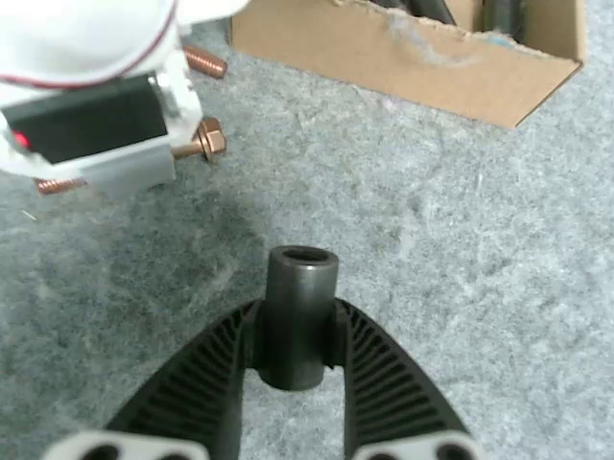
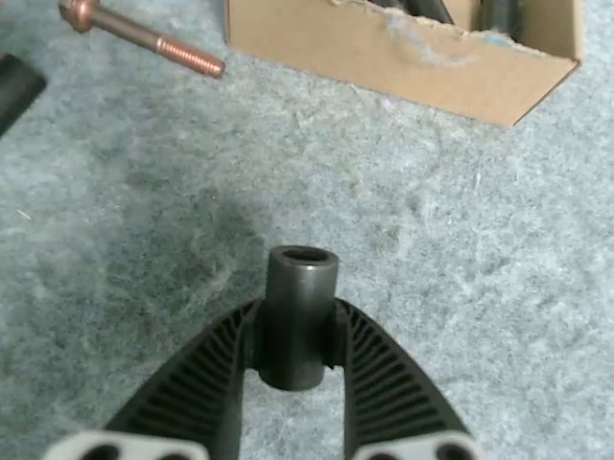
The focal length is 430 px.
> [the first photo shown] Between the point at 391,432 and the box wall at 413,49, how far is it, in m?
0.159 m
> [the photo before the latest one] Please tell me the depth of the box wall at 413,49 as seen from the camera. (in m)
0.186 m
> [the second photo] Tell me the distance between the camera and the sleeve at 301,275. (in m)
0.110 m
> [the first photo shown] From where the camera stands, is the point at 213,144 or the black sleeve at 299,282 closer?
the black sleeve at 299,282
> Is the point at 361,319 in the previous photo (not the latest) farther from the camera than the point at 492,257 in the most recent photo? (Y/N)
N
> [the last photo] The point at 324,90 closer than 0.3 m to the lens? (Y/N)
Y
